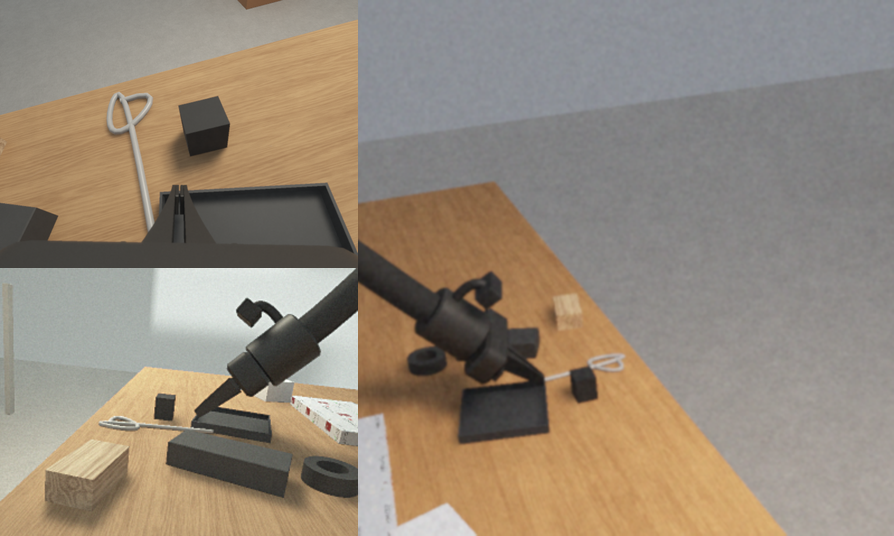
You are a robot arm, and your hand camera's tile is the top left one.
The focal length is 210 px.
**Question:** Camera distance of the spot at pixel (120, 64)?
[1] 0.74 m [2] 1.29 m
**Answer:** [2]

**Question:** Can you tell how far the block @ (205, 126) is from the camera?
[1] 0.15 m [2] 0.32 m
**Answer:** [1]

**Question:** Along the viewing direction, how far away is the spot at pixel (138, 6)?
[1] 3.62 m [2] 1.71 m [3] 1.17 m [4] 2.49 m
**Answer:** [2]

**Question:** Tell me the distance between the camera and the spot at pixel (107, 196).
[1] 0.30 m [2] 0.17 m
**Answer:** [2]

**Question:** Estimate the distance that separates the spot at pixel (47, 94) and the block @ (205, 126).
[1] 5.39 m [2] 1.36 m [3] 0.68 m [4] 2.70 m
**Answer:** [2]

